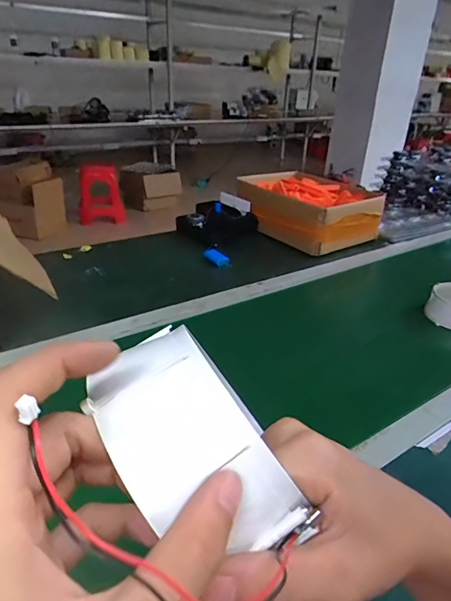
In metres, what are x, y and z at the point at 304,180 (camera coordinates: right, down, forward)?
(0.229, -0.348, 1.218)

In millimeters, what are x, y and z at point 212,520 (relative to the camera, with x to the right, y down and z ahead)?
(-4, 72, 139)

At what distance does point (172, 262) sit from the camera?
3.452 ft

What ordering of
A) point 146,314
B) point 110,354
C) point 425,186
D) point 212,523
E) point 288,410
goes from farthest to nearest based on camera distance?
1. point 425,186
2. point 288,410
3. point 146,314
4. point 110,354
5. point 212,523

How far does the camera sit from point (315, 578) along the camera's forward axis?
159mm

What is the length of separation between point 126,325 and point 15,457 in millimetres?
665

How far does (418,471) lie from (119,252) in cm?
85.1

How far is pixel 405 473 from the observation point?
1.697 ft

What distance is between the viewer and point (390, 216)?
1.31m

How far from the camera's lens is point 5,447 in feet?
0.40

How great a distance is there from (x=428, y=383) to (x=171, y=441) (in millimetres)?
804

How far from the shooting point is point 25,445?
0.13 metres

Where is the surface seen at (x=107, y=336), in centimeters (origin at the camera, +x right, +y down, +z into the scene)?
(-21.5, 6.6, 76.3)

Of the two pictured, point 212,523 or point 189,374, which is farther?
point 189,374

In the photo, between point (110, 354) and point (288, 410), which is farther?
point (288, 410)

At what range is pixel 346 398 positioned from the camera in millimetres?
932

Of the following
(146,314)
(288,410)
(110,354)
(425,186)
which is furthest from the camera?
(425,186)

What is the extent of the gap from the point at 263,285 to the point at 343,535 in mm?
785

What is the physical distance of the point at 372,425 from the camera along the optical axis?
92.1 centimetres

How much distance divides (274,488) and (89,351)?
0.09 m

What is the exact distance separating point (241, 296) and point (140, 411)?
72.4 cm

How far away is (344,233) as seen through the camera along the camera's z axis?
105.1 cm

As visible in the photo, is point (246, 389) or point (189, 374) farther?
point (246, 389)
